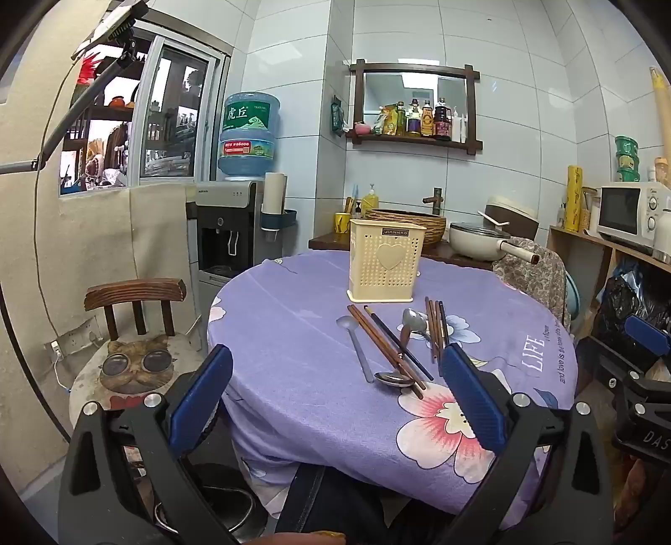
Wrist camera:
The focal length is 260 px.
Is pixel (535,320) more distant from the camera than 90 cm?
No.
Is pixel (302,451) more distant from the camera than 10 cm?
Yes.
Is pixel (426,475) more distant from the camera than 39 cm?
No.
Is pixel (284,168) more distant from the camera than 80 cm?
Yes.
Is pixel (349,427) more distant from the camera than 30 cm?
No.
